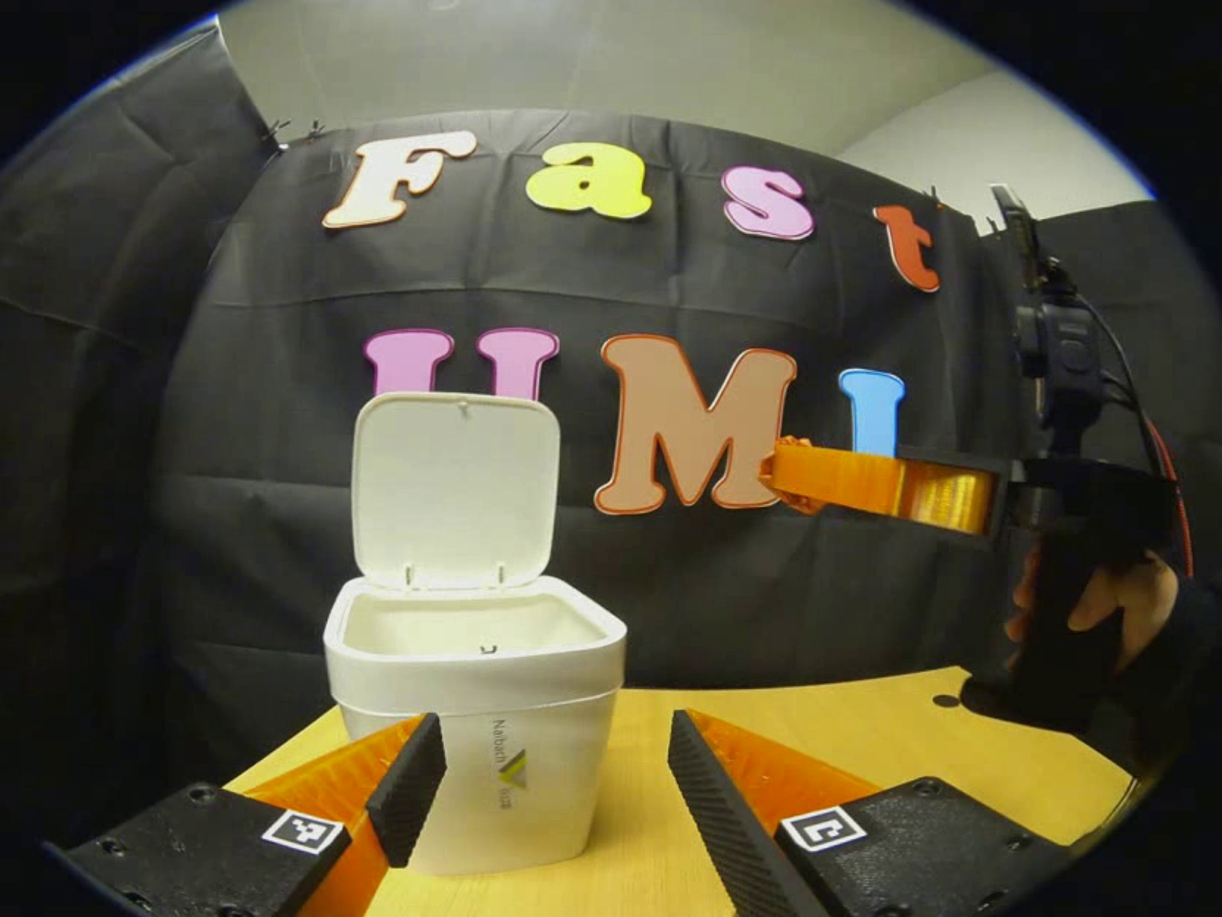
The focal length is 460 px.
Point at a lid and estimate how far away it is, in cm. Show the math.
Position in the image: (453, 451)
Edges: (351, 490), (555, 490)
Span in pixels = 555 - 351 = 204 px
Physical span: about 18.7 cm
Distance = focal length * physical span / span in pixels = 460 * 18.7 / 204 = 42.2 cm
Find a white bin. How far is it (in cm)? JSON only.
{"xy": [466, 638], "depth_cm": 41.8}
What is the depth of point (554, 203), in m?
0.67
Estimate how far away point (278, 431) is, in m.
0.68
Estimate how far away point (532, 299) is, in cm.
67.3
